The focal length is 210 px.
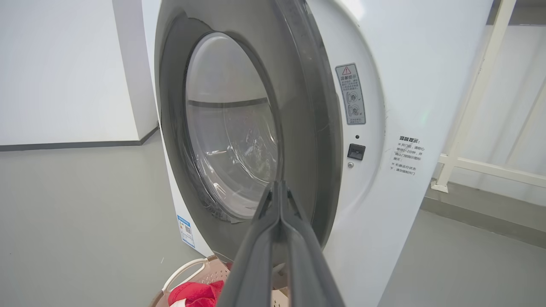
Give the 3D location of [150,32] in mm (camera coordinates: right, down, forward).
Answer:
(-252, -250, 432)

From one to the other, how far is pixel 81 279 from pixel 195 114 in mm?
601

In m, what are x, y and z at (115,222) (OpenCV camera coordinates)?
(-0.600, 0.274, 0.800)

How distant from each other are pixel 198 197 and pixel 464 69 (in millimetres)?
495

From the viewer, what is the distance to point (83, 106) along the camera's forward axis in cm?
136.2

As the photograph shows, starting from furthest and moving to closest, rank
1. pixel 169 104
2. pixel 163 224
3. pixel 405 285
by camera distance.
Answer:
pixel 163 224 > pixel 405 285 > pixel 169 104

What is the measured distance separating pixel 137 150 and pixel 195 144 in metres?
1.260

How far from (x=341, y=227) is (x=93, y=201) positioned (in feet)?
3.504

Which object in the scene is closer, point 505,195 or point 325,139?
point 325,139

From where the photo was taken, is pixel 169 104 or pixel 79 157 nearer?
pixel 169 104

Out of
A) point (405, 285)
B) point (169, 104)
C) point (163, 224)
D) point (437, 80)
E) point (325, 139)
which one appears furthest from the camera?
point (163, 224)

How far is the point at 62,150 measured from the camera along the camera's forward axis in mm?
1443

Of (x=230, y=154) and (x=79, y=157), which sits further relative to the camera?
(x=79, y=157)

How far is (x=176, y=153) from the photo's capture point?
0.480 meters

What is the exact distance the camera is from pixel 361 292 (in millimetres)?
351

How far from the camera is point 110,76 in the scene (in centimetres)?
127.0

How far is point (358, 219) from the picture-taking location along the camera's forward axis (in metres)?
0.315

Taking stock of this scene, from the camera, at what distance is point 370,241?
31.3cm

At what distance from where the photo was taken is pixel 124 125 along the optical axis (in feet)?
4.634

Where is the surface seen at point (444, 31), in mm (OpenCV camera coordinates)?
(171, -119, 199)

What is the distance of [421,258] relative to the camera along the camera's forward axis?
0.691m

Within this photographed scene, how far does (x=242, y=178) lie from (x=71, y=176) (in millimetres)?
1210

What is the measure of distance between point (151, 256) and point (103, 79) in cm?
120.5
